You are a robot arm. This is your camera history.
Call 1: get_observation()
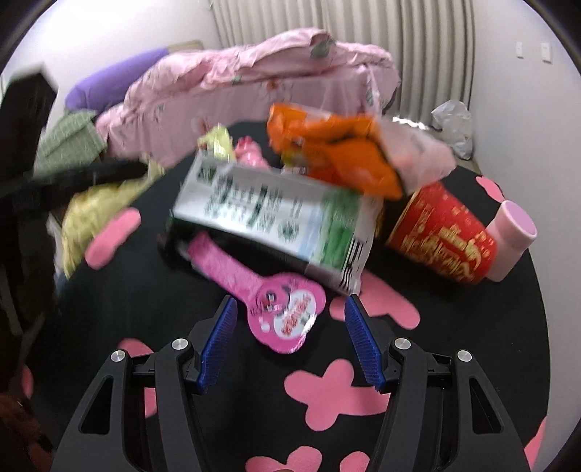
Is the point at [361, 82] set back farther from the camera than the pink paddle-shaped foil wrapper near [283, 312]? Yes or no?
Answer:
Yes.
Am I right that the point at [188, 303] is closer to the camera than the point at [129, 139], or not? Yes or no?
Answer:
Yes.
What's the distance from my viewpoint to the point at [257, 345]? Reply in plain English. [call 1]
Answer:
Approximately 13.6 centimetres.
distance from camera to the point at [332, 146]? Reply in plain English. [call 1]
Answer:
Around 13.4 centimetres.
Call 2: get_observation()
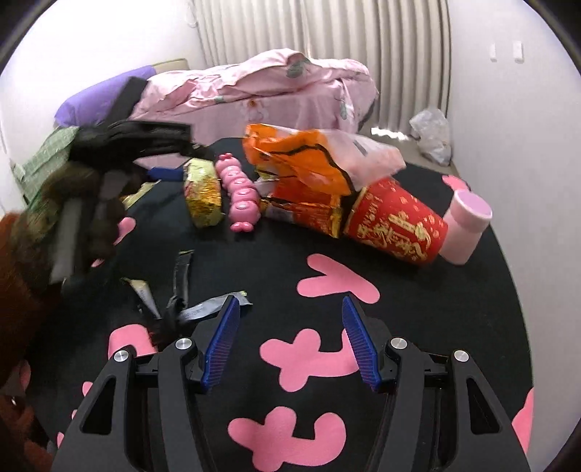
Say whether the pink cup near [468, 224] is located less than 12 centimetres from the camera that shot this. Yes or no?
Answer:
No.
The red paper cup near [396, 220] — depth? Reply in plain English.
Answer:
The camera is 17.3 centimetres from the red paper cup near [396, 220].
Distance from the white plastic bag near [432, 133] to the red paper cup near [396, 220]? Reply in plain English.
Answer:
About 173.7 centimetres, straight-line.
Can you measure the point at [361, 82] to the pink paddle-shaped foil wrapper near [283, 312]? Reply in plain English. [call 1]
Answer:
About 59.5 centimetres, straight-line.
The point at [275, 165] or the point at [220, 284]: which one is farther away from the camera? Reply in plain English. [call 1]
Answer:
The point at [275, 165] is deeper.
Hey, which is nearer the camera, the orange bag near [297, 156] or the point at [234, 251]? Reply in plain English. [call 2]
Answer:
The nearer one is the orange bag near [297, 156].
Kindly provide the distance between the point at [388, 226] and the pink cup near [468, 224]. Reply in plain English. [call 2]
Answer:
Around 9.2 centimetres.
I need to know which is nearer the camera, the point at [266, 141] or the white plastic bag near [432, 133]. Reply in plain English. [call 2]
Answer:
The point at [266, 141] is closest.
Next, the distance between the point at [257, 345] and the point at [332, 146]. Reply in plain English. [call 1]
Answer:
Approximately 13.9 centimetres.
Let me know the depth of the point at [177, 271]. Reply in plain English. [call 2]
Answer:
The camera is 19.4 centimetres from the point at [177, 271].
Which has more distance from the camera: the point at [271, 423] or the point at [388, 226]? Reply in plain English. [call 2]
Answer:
The point at [388, 226] sits farther back.
